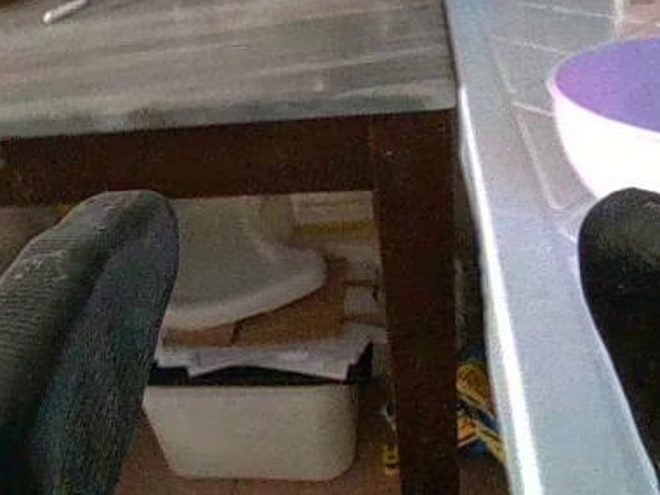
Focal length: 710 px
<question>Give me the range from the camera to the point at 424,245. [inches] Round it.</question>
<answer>23 inches</answer>
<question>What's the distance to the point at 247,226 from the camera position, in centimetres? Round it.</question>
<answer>112 centimetres</answer>
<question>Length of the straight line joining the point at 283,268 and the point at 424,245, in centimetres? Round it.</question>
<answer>48 centimetres</answer>
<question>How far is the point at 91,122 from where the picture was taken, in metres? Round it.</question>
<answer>0.52 metres</answer>
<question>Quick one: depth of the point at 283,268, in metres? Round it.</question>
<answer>1.03 metres</answer>
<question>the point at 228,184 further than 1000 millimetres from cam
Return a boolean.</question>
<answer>false</answer>
